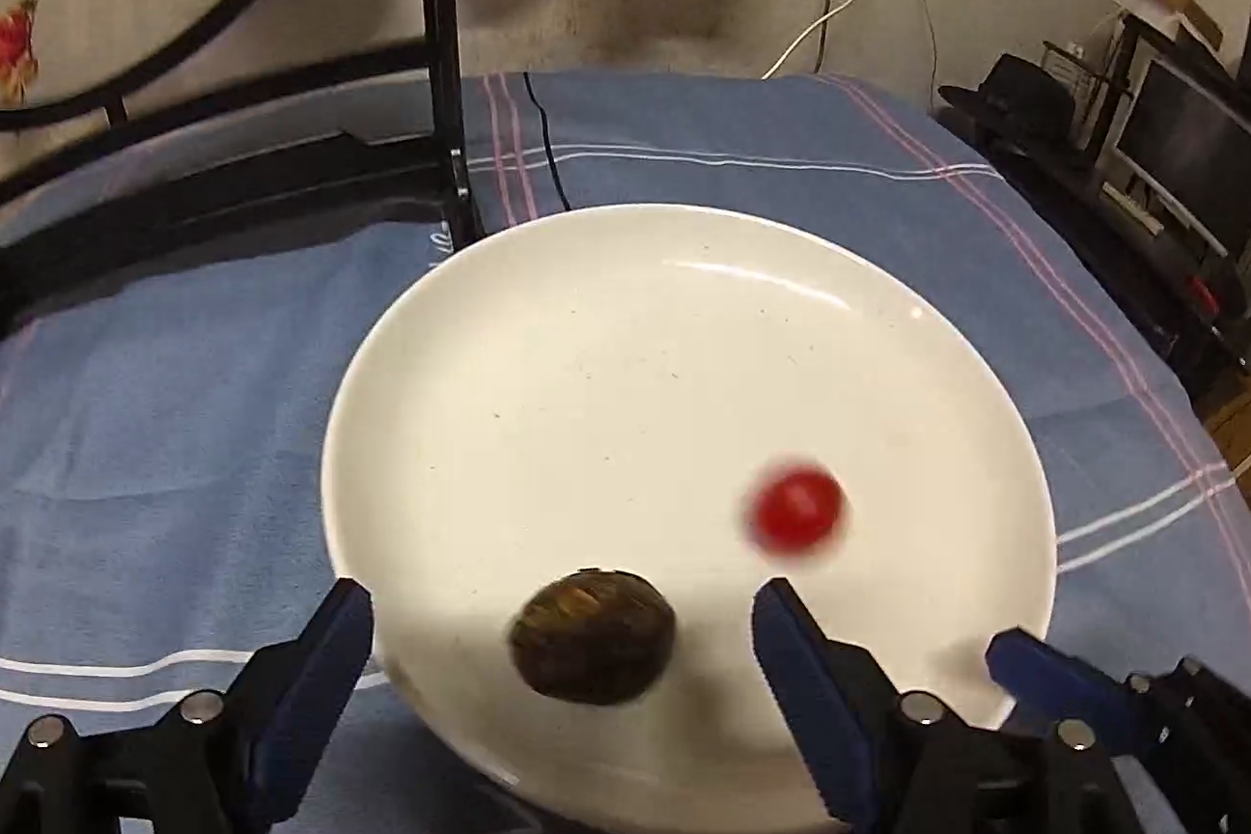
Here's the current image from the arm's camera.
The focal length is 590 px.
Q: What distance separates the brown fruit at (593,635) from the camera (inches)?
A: Approximately 5.6 inches.
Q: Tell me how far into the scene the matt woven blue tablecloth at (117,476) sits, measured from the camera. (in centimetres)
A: Approximately 20.0 centimetres.
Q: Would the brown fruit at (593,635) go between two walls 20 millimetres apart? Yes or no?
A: No.
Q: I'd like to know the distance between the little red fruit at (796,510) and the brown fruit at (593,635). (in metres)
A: Approximately 0.072 metres.
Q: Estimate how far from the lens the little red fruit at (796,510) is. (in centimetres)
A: Approximately 16.7 centimetres.
